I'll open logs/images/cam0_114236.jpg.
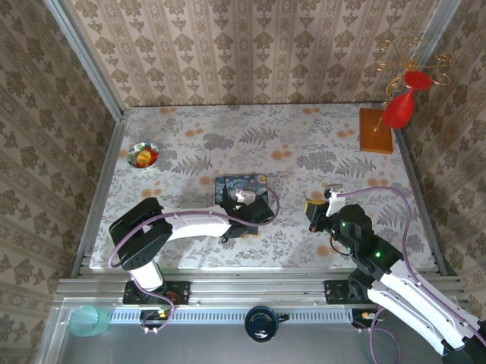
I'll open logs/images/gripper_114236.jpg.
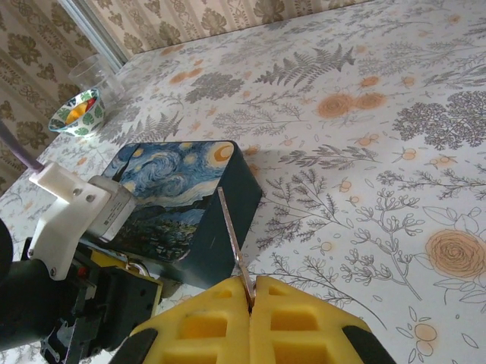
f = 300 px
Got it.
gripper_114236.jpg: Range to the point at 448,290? That's 21.1 cm.
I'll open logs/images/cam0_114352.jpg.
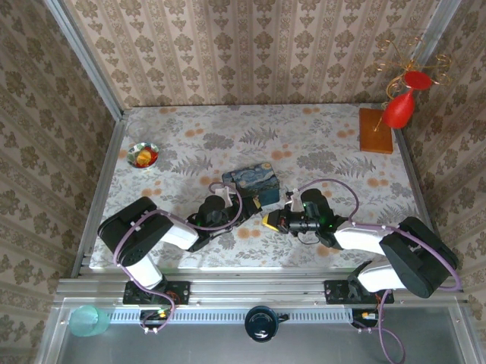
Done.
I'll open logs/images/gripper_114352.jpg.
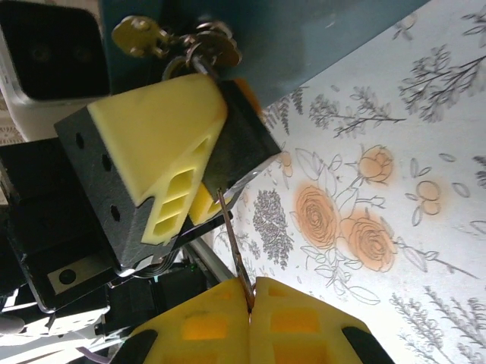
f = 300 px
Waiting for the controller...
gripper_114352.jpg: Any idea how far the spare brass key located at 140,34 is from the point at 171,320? About 7.6 cm apart.
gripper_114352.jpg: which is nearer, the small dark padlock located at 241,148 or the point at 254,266 The small dark padlock located at 241,148, by the look of it.
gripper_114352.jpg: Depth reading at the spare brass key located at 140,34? 8.3 cm.
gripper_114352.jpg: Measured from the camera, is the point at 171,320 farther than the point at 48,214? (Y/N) N.
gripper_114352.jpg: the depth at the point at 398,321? Depth: 13.6 cm.
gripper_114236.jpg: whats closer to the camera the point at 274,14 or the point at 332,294 The point at 332,294, by the look of it.
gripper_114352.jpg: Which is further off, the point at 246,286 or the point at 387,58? The point at 387,58 is the more distant one.
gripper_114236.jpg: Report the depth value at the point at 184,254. I'd estimate 22.1 cm.
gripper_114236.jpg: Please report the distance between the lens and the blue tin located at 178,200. About 25.9 cm from the camera.
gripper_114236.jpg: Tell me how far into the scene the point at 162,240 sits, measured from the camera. The point at 162,240 sits about 23.7 cm away.
